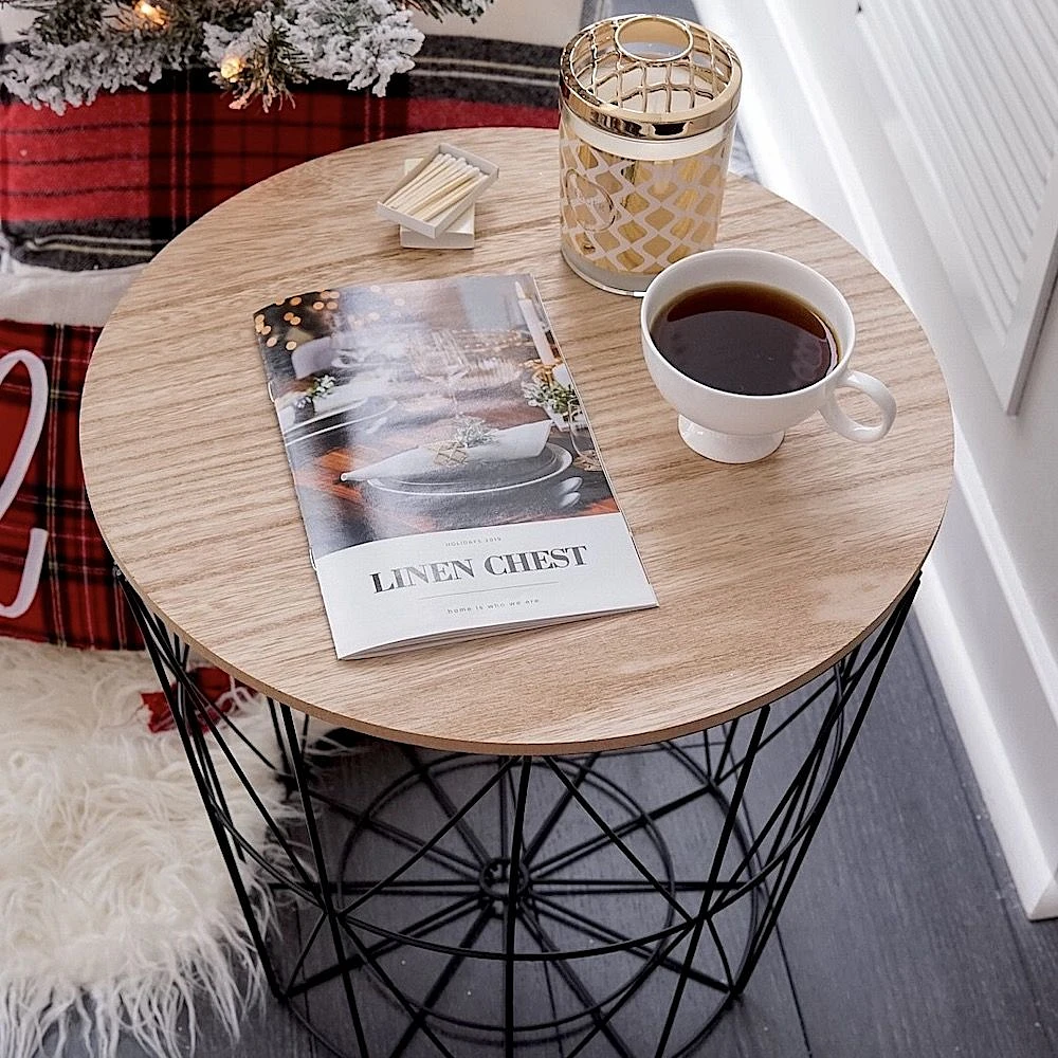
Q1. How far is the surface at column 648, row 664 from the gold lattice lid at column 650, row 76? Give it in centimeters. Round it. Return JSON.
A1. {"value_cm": 29}

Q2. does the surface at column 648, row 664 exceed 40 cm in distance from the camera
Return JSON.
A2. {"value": true}

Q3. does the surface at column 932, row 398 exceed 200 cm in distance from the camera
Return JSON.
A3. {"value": false}

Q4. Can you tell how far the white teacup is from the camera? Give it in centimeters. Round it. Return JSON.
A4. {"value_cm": 91}

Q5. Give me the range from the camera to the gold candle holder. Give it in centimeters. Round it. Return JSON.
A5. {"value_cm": 97}

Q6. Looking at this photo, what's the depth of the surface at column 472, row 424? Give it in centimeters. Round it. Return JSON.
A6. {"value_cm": 96}

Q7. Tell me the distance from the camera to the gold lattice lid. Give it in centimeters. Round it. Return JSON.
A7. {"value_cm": 101}

